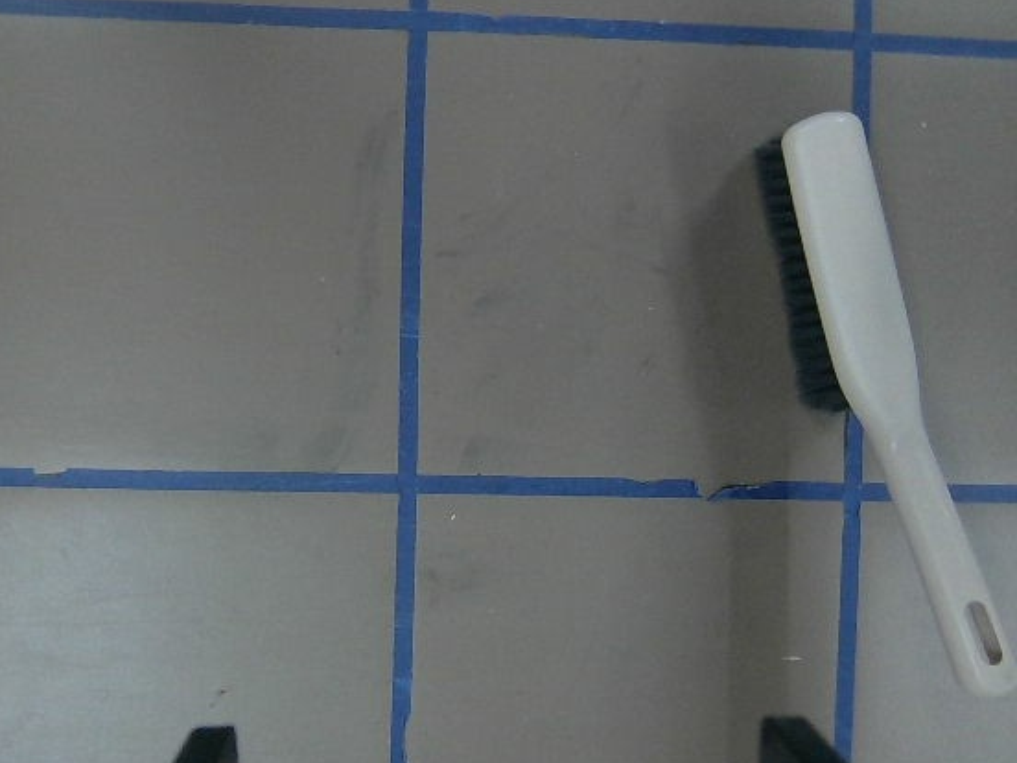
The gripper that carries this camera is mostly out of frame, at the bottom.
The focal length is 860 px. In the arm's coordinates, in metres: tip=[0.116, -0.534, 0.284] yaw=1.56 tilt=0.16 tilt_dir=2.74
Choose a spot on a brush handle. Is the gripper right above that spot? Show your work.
Brush handle: pixel (973, 638)
Spot straight below the gripper: (427, 571)
Offset right in the image ~ 0.231 m
Offset up in the image ~ -0.025 m
Image right, in the arm's axes = (cos(yaw), sin(yaw)) = (cos(1.56), sin(1.56)) = (0.011, 1.000)
Image up, in the arm's axes = (-sin(yaw), cos(yaw)) = (-1.000, 0.011)
Move = offset right * image right + offset up * image up = 0.231 * (0.011, 1.000) + (-0.025) * (-1.000, 0.011) = (0.028, 0.231) m
Target = tip + move = (0.116, -0.534) + (0.028, 0.231) = (0.144, -0.303) m
Length of the move = sqrt(0.028**2 + 0.231**2) = 0.233 m
Lined up (within 0.02 m)? 0.233 >= 0.02, so no
